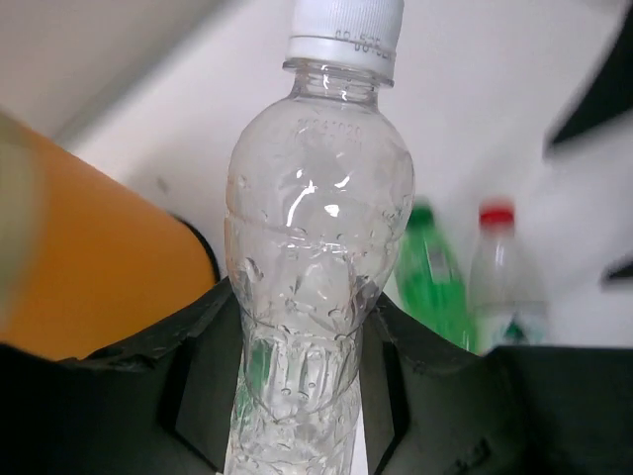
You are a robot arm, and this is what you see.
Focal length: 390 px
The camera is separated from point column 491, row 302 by 32.9 cm.
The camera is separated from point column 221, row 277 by 43.7 cm.
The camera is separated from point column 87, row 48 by 50.7 cm.
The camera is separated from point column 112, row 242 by 27.5 cm.
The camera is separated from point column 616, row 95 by 21.5 cm.
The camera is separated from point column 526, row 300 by 33.3 cm.
